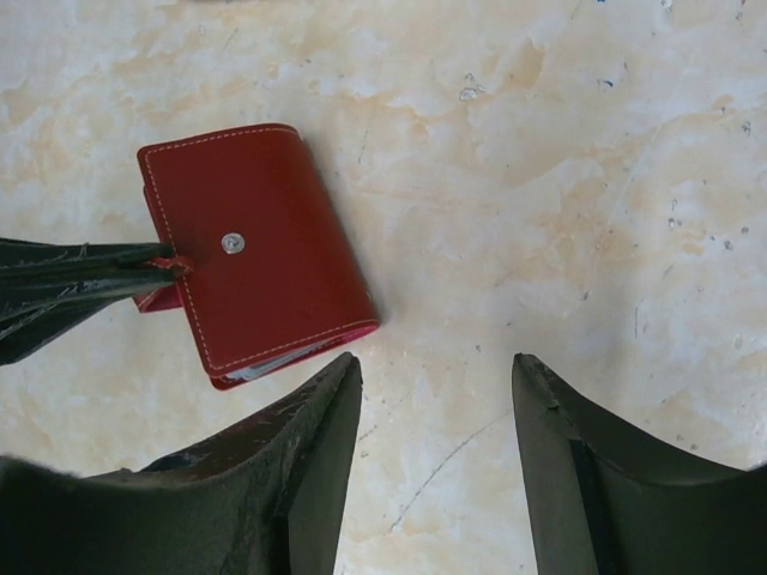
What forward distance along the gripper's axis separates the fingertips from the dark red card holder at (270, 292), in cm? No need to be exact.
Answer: 6cm
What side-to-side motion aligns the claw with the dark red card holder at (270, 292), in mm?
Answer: Left 71mm
